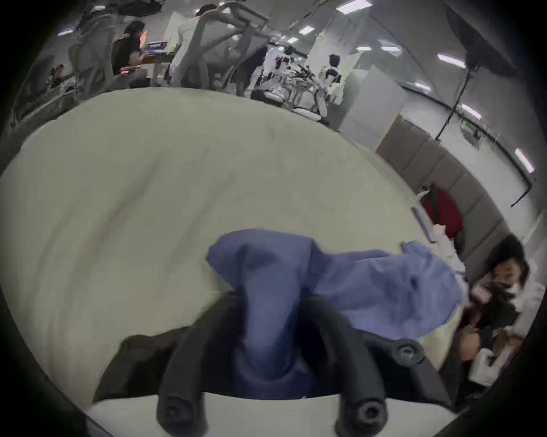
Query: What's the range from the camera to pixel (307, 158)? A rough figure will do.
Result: 32cm
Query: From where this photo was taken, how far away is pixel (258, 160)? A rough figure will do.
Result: 23cm
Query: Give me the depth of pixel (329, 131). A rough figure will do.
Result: 69cm
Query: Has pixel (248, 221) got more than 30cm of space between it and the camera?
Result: No
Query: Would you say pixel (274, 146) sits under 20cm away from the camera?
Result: No
